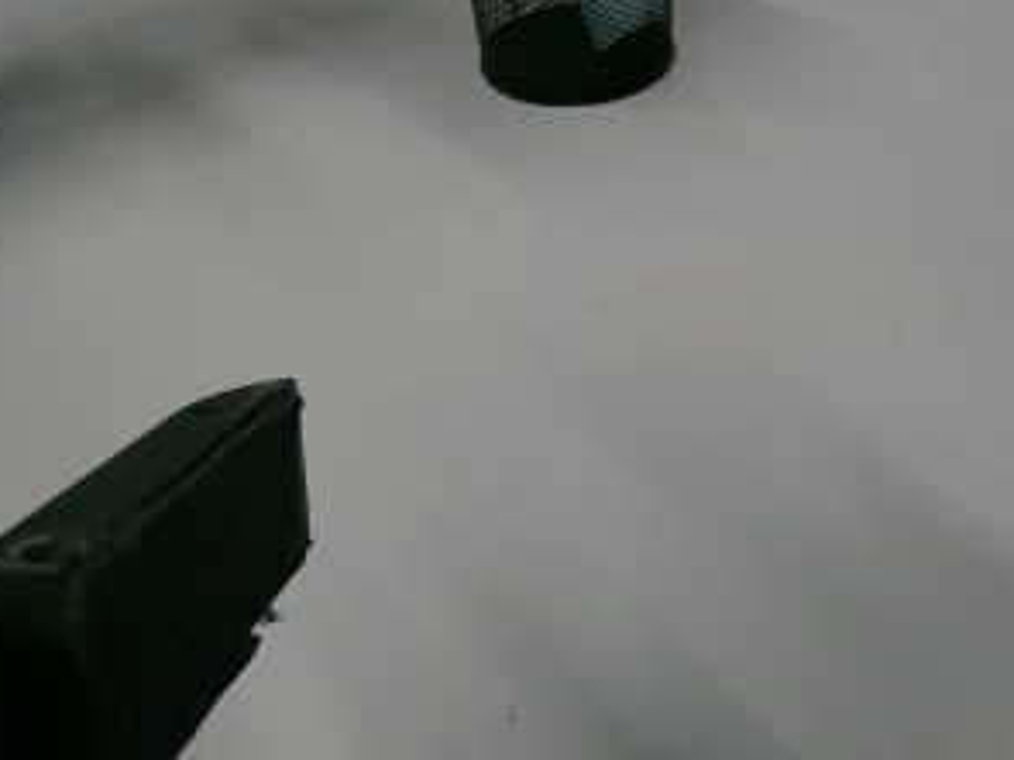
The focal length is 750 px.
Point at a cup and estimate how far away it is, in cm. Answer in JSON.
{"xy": [565, 15], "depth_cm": 27.3}
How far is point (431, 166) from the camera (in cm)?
27.3
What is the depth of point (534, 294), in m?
0.224
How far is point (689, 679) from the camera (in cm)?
14.6
